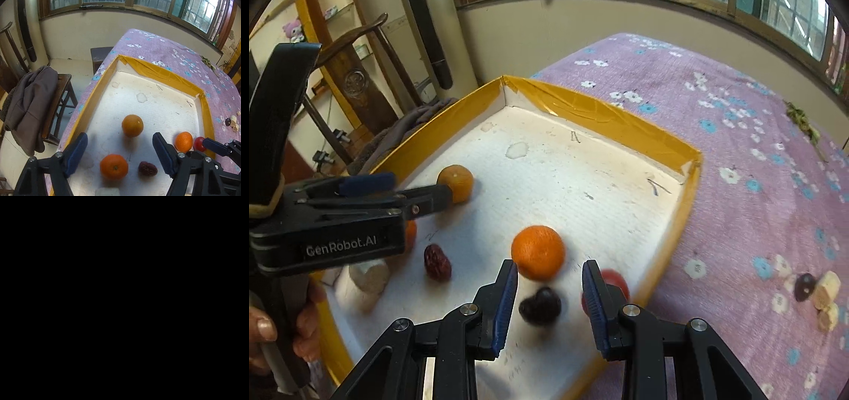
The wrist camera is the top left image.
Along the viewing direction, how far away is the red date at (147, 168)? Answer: approximately 10.9 cm
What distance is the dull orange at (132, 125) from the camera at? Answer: approximately 12.8 cm
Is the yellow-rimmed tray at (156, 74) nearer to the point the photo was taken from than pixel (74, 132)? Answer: no
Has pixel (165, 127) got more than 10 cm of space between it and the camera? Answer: yes
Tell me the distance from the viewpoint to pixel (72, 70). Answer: approximately 136.8 cm
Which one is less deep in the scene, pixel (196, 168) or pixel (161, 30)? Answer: pixel (196, 168)
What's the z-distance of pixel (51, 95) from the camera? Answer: approximately 46.3 cm
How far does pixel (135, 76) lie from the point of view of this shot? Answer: approximately 22.9 cm
